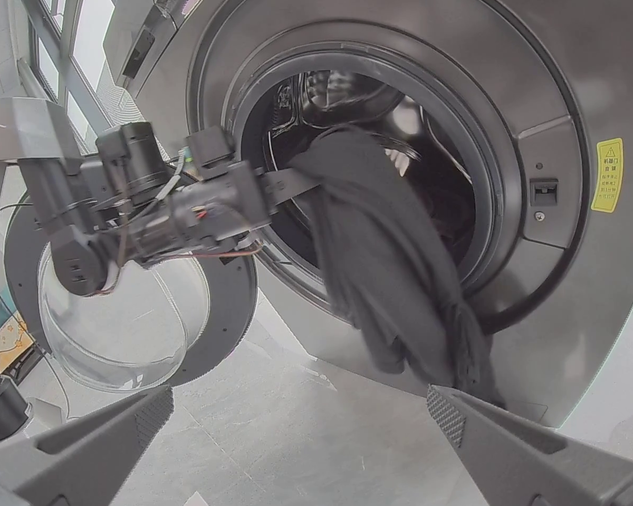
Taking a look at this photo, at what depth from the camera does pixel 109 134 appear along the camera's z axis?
181 millimetres

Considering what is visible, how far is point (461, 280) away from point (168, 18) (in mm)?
415

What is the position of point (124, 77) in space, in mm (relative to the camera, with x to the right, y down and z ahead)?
(-282, -266, 309)

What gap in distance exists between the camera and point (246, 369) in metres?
0.781

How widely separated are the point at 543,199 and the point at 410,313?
14.4 centimetres

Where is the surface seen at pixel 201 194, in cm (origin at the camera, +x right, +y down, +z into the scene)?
(-8.9, -4.6, 19.8)

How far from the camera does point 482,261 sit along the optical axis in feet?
0.795

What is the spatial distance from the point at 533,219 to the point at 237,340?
18.64 inches

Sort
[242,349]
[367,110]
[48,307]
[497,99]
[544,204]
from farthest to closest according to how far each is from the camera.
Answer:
1. [242,349]
2. [367,110]
3. [48,307]
4. [544,204]
5. [497,99]

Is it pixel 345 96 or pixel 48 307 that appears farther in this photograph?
pixel 345 96

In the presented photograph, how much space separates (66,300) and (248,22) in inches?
17.93

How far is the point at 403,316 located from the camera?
0.786 ft

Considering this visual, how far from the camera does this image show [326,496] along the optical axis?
0.425m

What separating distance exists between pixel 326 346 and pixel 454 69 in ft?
1.864

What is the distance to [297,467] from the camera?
0.492m

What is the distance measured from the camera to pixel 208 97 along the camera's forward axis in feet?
0.913

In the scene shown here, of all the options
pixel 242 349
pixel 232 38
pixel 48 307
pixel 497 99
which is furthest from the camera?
pixel 242 349

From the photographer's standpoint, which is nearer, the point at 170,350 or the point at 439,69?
the point at 439,69

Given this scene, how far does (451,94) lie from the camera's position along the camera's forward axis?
6.44 inches

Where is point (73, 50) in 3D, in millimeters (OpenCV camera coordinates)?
(-2037, -1756, 1460)

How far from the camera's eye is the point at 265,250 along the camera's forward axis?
0.469 m

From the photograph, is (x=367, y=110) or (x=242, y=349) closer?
(x=367, y=110)

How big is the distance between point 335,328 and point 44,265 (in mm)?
515
